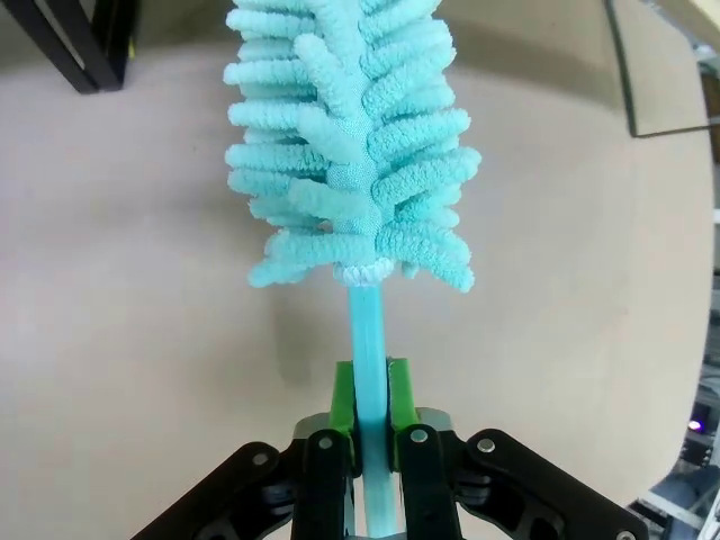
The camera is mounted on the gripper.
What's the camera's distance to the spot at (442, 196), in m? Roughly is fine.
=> 0.11 m.
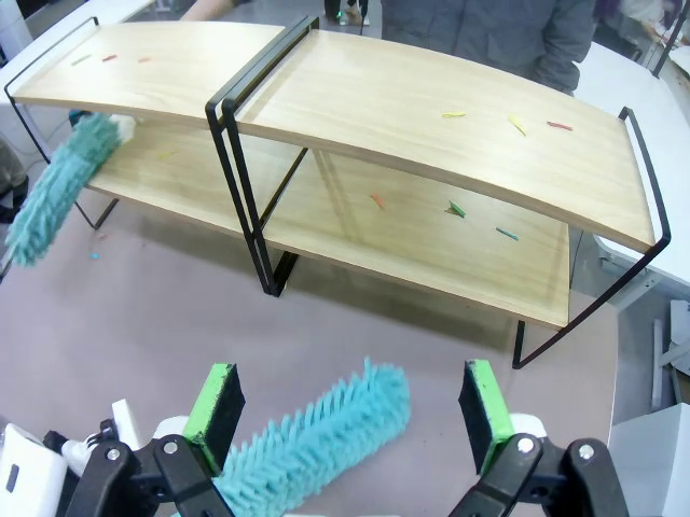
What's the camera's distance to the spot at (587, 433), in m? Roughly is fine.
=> 0.50 m.
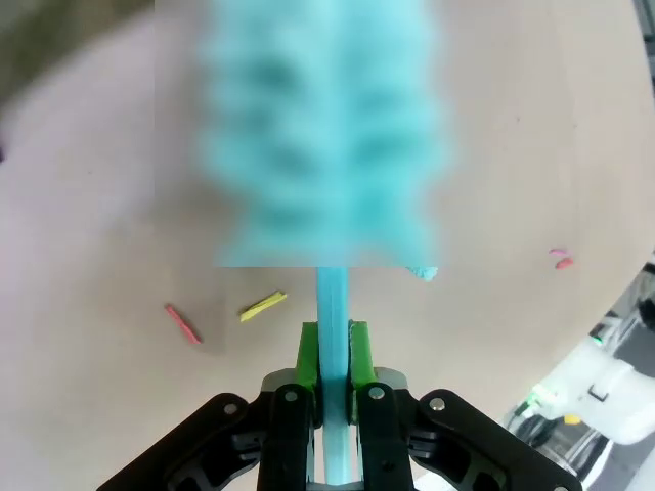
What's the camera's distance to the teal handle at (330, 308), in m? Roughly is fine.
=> 0.11 m.
